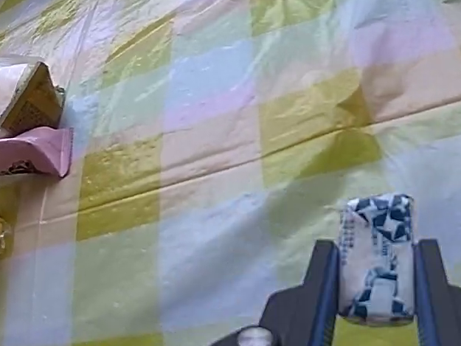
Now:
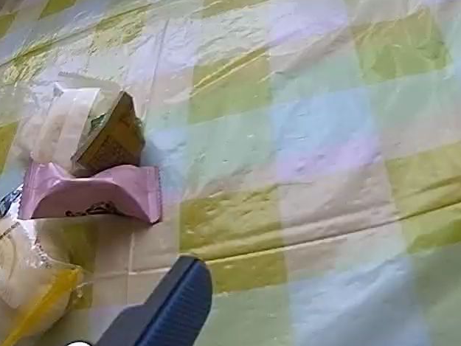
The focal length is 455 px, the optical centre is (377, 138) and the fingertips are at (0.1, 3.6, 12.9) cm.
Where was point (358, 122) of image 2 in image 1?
[240, 71]
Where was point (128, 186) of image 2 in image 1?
[42, 145]
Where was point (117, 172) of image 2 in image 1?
[34, 133]
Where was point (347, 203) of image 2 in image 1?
[218, 145]
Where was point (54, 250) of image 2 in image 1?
out of view
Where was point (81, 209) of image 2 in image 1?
[4, 168]
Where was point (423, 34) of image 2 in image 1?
out of view
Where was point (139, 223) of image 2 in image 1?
[52, 178]
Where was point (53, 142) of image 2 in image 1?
out of view
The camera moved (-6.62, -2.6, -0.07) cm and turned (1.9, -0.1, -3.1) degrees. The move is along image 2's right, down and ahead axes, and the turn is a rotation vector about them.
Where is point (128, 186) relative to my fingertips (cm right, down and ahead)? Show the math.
In image 1: (42, 145)
Lens distortion: too large to triangulate
Depth by eye ≈ 21.7 cm
Right of the camera ≈ -13.4 cm
Down from the camera ≈ 2.6 cm
Offset = (right, down, depth) - fingertips = (-13.4, 2.6, 21.7) - (0.1, 3.6, 12.9) = (-13.5, -1.0, 8.8) cm
Between the fingers? no
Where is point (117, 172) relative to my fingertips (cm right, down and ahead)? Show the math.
In image 1: (34, 133)
Lens distortion: too large to triangulate
Depth by eye ≈ 21.9 cm
Right of the camera ≈ -14.2 cm
Down from the camera ≈ 1.8 cm
Offset = (right, down, depth) - fingertips = (-14.2, 1.8, 21.9) - (0.1, 3.6, 12.9) = (-14.3, -1.8, 9.0) cm
Between the fingers? no
